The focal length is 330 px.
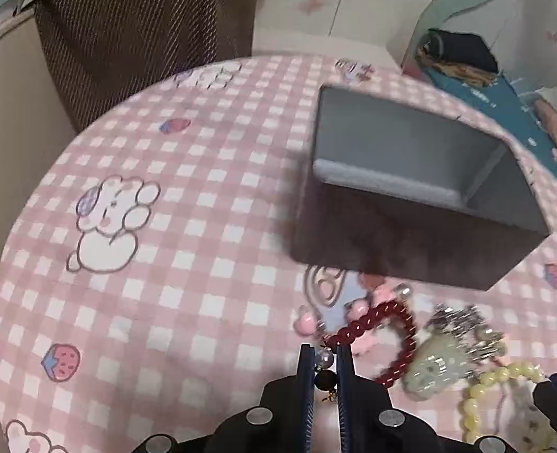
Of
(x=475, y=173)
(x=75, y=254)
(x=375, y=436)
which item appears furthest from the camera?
(x=475, y=173)

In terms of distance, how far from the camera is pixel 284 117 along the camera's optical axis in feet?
0.942

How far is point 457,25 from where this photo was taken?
119.1cm

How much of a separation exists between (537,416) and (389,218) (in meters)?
0.168

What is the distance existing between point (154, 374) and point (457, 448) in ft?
0.461

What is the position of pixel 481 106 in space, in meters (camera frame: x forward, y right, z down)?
(1.038, 0.760, -0.501)

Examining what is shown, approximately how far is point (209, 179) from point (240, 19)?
34.23 inches

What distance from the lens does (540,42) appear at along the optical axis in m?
1.115

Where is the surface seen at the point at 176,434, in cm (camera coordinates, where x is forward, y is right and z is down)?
(12.8, -5.3, 9.6)

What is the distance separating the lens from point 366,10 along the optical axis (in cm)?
123.4

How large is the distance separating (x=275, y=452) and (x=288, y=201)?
0.569ft

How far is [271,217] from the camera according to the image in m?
0.213

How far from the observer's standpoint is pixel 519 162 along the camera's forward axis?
180mm

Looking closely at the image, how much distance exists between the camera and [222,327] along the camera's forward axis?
165 mm

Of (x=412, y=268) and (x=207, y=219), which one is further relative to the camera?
(x=207, y=219)

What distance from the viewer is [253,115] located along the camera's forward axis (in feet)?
0.932

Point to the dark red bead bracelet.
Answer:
(382, 328)

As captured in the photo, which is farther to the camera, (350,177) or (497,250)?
(350,177)
